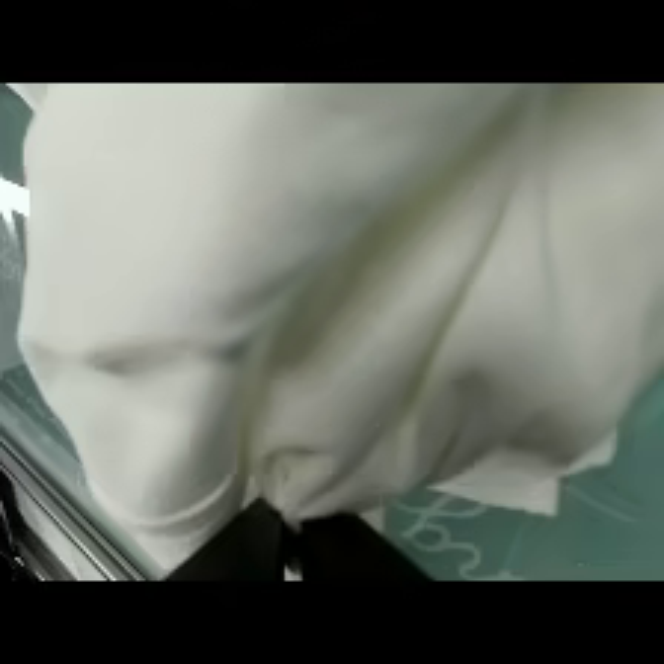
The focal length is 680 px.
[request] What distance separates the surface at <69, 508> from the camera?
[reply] I'd say 51 cm.
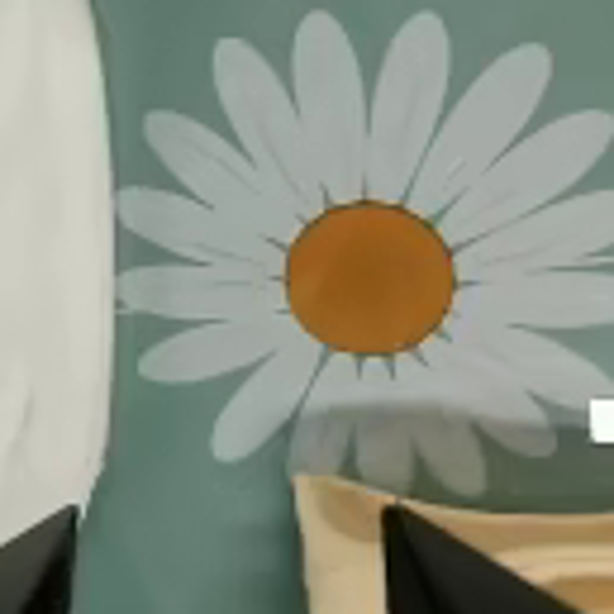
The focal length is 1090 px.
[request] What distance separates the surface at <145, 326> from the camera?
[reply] I'd say 26 cm.
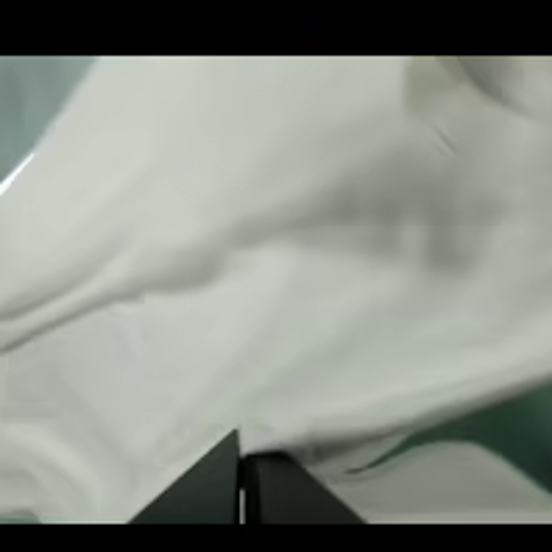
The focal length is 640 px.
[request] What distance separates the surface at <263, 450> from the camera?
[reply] I'd say 18 cm.
